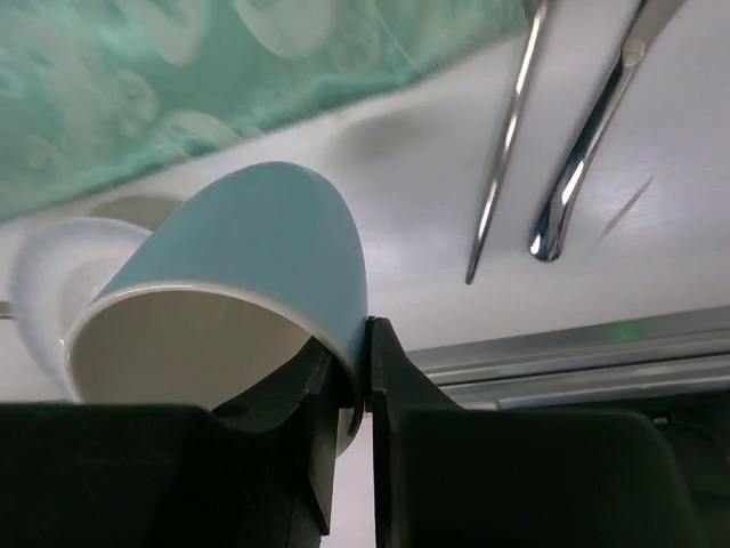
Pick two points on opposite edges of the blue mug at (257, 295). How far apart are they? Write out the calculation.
Physical span ≈ 6.7 cm
Edges: (121, 270), (366, 316)
Span in the image = sqrt((366 - 121)^2 + (316 - 270)^2) = 249 px
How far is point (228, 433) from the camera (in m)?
0.041
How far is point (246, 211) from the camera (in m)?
0.128
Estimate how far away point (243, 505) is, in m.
0.052
